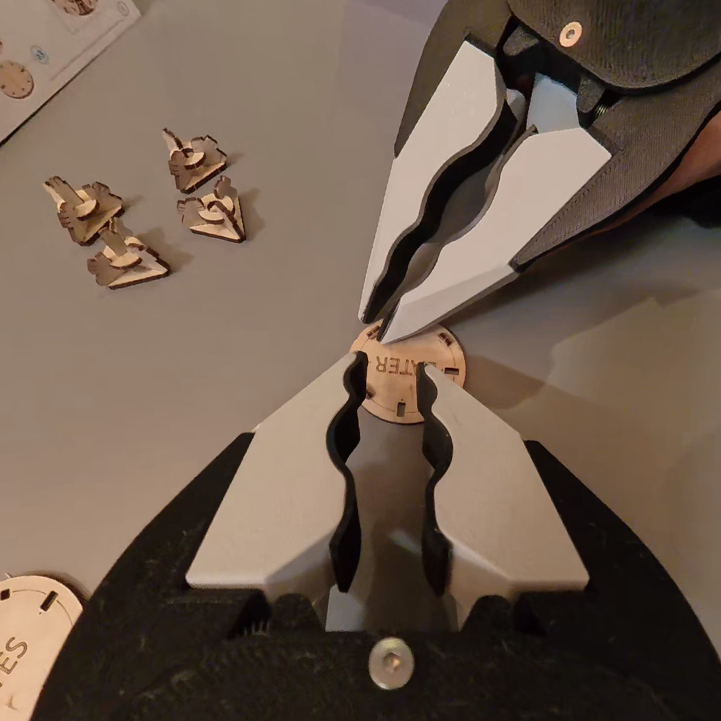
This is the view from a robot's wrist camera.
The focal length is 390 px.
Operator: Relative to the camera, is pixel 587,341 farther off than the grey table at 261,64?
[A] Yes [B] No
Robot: B
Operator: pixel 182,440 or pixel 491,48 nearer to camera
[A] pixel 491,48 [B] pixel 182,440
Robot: A
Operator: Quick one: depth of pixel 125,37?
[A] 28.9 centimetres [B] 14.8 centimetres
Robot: A
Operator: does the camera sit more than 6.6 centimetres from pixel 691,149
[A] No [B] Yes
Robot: B
